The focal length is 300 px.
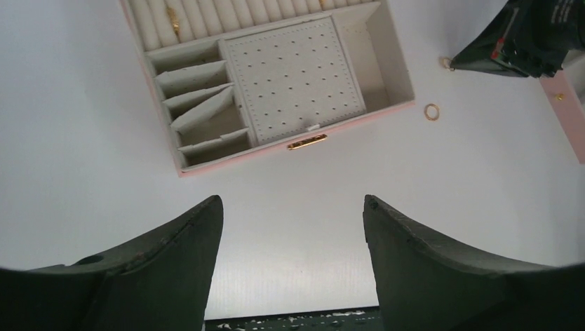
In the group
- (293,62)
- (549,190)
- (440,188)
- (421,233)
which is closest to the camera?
(421,233)

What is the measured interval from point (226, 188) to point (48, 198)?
17.2cm

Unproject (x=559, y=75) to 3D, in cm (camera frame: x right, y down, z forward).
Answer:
(35.6, -12.0, 39.5)

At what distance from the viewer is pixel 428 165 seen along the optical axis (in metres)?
0.380

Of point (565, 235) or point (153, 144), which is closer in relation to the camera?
point (153, 144)

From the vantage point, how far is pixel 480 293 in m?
0.055

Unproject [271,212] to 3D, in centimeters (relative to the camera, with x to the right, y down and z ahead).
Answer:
(-2.4, 5.3, 33.9)

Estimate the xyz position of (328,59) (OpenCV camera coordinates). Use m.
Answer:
(0.033, -0.097, 0.276)

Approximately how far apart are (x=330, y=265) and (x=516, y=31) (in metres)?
0.304

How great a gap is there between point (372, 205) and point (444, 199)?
30.1 cm

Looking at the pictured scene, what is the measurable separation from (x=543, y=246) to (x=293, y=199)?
0.365 m

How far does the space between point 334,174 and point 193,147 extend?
0.561 ft

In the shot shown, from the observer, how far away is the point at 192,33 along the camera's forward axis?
261 millimetres

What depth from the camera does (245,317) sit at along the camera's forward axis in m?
0.331

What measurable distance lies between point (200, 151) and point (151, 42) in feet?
0.322

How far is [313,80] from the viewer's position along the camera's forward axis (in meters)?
0.272

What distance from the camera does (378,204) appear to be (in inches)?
4.92

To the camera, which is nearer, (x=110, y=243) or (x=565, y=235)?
(x=110, y=243)

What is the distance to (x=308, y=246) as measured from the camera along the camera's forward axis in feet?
1.138

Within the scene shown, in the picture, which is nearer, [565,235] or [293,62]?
[293,62]

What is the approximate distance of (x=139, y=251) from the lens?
80mm

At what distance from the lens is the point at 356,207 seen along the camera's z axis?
0.360 metres

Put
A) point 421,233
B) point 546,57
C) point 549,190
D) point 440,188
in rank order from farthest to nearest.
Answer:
point 549,190 → point 440,188 → point 546,57 → point 421,233
